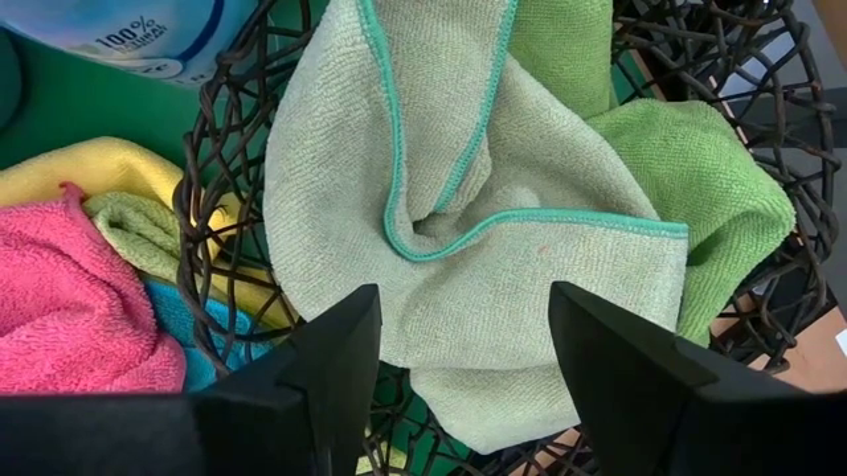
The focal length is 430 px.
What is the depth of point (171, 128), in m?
0.259
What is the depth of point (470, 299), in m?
0.203
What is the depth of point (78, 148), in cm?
23.8
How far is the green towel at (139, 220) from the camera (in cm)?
22.5
